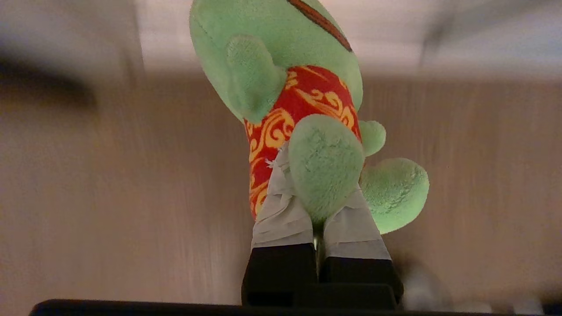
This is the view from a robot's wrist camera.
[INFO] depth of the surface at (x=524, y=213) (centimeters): 98.3
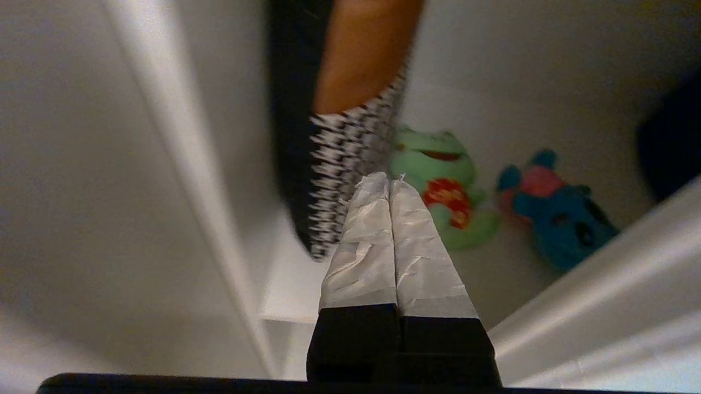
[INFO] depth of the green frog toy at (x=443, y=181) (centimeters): 54.9
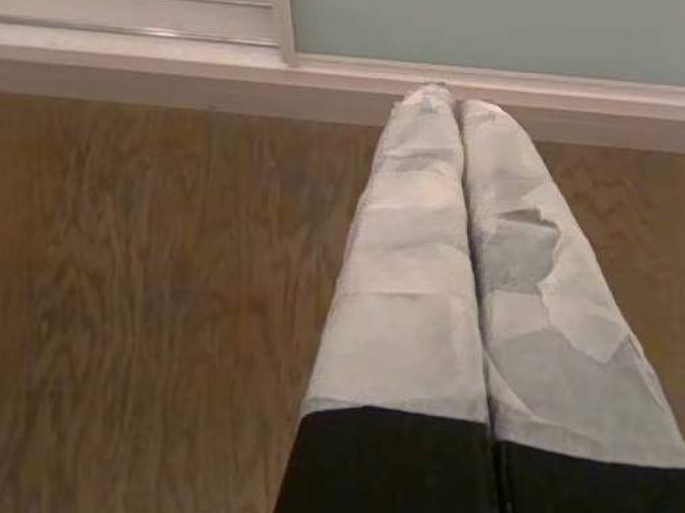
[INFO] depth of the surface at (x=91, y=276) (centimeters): 73.2
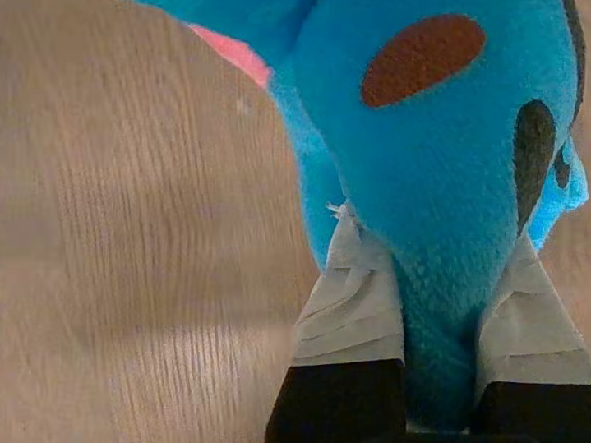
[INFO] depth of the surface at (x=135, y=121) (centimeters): 46.7
